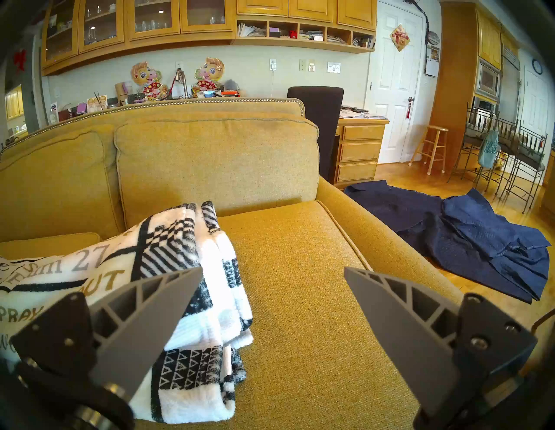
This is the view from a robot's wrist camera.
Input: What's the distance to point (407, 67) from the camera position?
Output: Approximately 2.26 metres.
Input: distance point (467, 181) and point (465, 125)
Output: Approximately 0.82 metres.
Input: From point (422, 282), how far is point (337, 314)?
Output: Approximately 0.22 metres.
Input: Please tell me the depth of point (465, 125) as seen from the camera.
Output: Approximately 2.09 metres.
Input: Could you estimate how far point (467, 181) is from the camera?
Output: Approximately 2.50 metres.
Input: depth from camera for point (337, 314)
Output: Approximately 0.29 metres.
